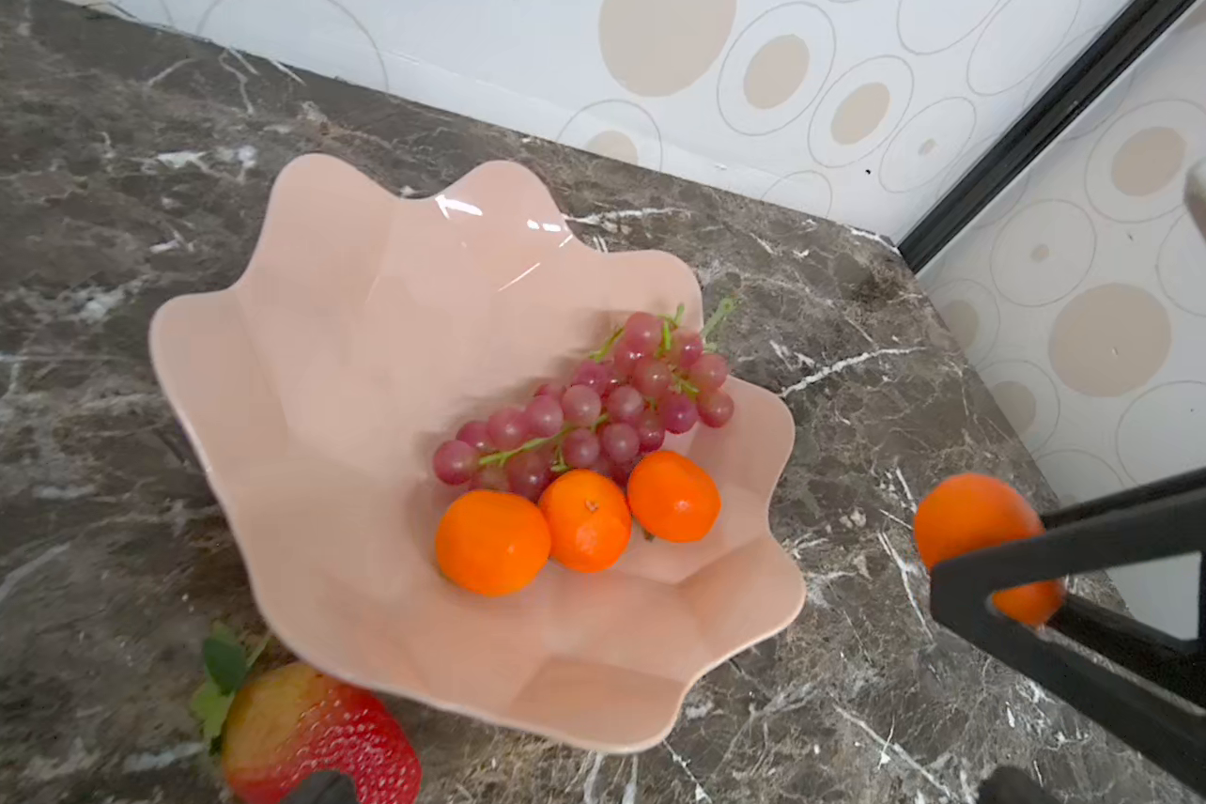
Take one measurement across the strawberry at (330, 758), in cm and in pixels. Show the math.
Real size ≈ 7.2 cm
Opposite edges: (195, 698), (416, 796)
Size in the image = sqrt((416 - 195)^2 + (796 - 698)^2) = 242 px
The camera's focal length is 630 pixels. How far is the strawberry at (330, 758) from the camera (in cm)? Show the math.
Distance = focal length * real size / size in the image = 630 * 7.2 / 242 = 18.7 cm
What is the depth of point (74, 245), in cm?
25.2
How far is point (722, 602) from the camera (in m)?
0.269
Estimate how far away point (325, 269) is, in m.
0.254
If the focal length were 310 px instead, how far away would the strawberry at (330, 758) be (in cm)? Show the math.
Distance = focal length * real size / size in the image = 310 * 7.2 / 242 = 9.2 cm
